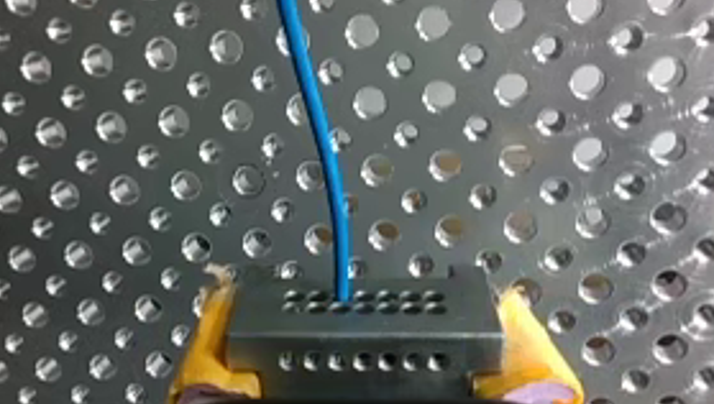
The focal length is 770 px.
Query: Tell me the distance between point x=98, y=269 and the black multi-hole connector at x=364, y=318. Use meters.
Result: Roughly 0.158 meters
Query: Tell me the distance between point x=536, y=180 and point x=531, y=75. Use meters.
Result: Roughly 0.030 meters
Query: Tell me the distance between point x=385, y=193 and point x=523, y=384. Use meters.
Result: Roughly 0.122 meters
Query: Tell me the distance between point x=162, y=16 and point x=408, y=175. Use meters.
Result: Roughly 0.085 meters
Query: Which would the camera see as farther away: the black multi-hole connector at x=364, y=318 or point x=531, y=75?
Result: Point x=531, y=75
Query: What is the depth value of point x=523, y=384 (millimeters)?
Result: Roughly 110 millimeters
